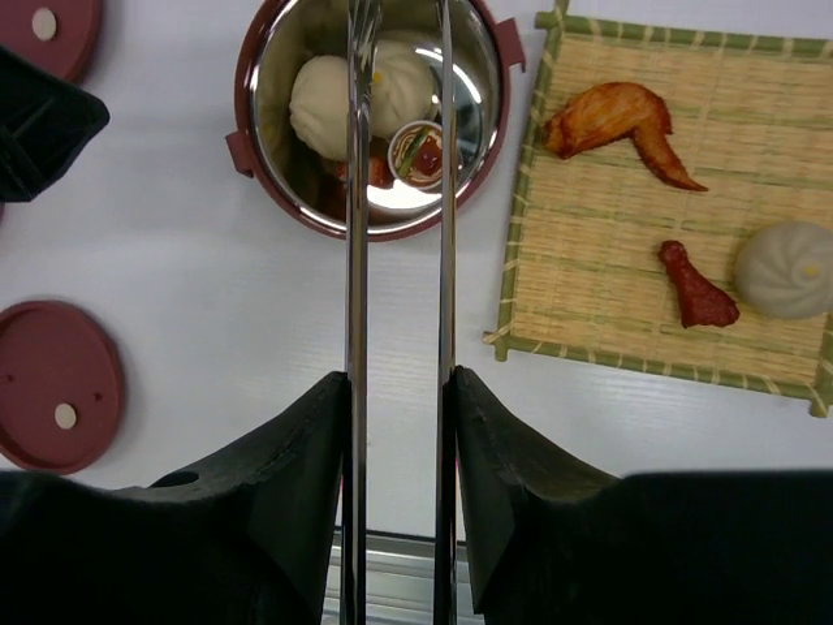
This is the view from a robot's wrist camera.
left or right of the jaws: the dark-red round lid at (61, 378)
Pretty sure it's left.

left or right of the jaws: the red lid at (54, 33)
Pretty sure it's left.

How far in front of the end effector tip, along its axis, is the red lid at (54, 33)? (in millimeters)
About 314 mm.

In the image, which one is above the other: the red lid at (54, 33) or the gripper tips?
The red lid at (54, 33) appears above the gripper tips in the image.

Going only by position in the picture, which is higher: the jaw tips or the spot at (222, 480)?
The jaw tips are higher in the picture.

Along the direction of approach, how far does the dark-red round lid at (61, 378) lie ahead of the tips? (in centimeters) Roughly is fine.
Looks like 15 cm.

